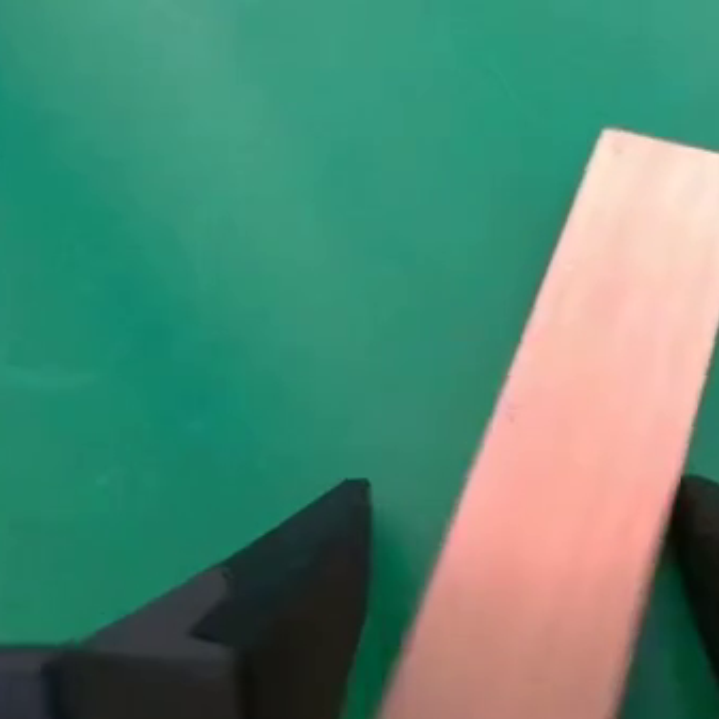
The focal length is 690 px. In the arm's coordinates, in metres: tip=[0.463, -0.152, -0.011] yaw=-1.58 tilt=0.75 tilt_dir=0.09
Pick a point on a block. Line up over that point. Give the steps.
Block: pixel (589, 451)
Spot straight below the gripper: (520, 505)
Error right in the image ~ 0.009 m
Error up in the image ~ 0.001 m
Image right, in the arm's axes = (cos(yaw), sin(yaw)) = (cos(-1.58), sin(-1.58)) = (-0.009, -1.000)
Image up, in the arm's axes = (-sin(yaw), cos(yaw)) = (1.000, -0.009)
Move = error right * image right + error up * image up = 0.009 * (-0.009, -1.000) + 0.001 * (1.000, -0.009) = (0.001, -0.009) m
New position = tip + move = (0.463, -0.152) + (0.001, -0.009) = (0.464, -0.161) m
Distance to move = sqrt(0.001**2 + (-0.009)**2) = 0.009 m
Already lined up (within 0.02 m)? 0.009 < 0.02, so yes
